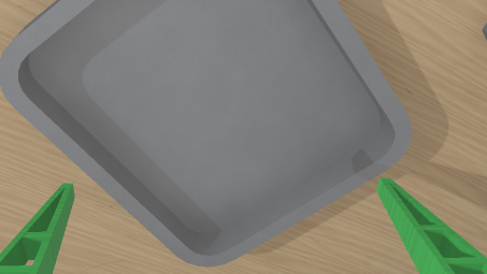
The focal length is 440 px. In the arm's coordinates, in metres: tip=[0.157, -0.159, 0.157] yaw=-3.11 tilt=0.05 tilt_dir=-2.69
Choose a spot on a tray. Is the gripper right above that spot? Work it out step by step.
Tray: at (209, 80)
Going straight down, the gripper lands at: (203, 74)
Offset right in the image ≈ 0.003 m
Offset up in the image ≈ -0.003 m
Image right, in the arm's axes = (cos(yaw), sin(yaw)) = (cos(-3.11), sin(-3.11)) = (-1.000, -0.032)
Image up, in the arm's axes = (-sin(yaw), cos(yaw)) = (0.032, -1.000)
Move = offset right × image right + offset up × image up = 0.003 × (-1.000, -0.032) + (-0.003) × (0.032, -1.000) = (-0.003, 0.003) m
New position = tip + move = (0.157, -0.159) + (-0.003, 0.003) = (0.154, -0.156) m
Length of the move = √((-0.003)² + 0.003²) = 0.004 m
Lined up (within 0.02 m)? 0.004 < 0.02, so yes
